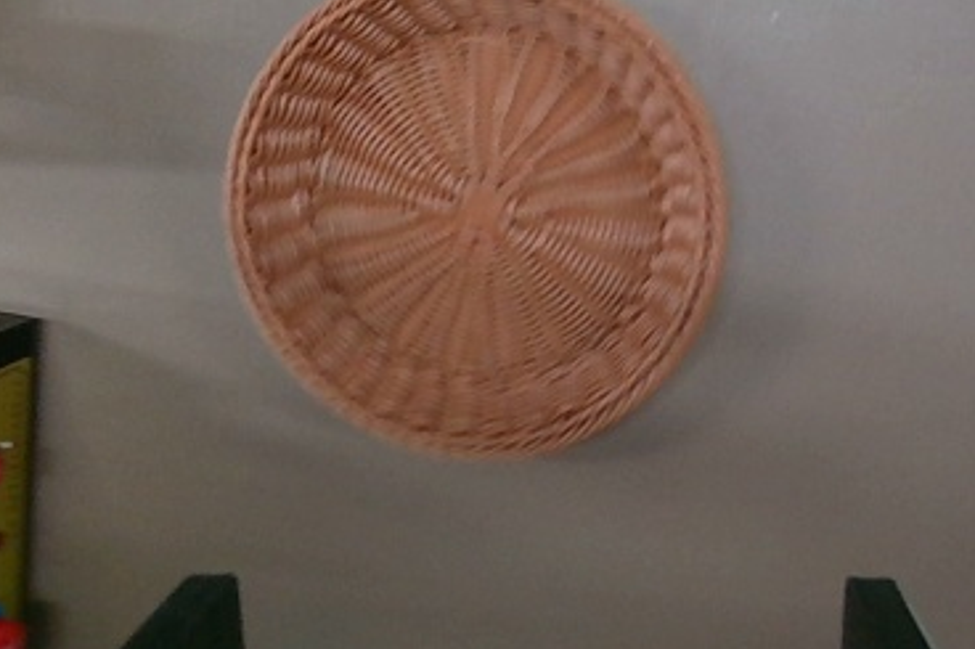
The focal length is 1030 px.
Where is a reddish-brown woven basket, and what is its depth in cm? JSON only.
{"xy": [478, 205], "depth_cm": 63.4}
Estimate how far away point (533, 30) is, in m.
0.607
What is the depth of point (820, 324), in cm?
65.3
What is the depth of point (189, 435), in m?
0.683
